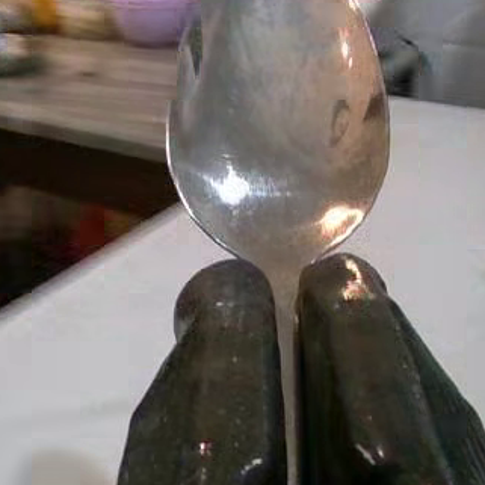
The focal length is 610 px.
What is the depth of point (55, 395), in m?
0.230
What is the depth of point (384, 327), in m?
0.074
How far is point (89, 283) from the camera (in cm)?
31.0
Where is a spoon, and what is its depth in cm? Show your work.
Pixel: (278, 95)
Opposite edges: (176, 191), (361, 222)
Span in the image = √((361 - 176)² + (222 - 191)²) = 188 px
Physical span ≈ 3.6 cm
Depth = focal length × physical span / span in the image = 610 × 3.6 / 188 = 11.7 cm
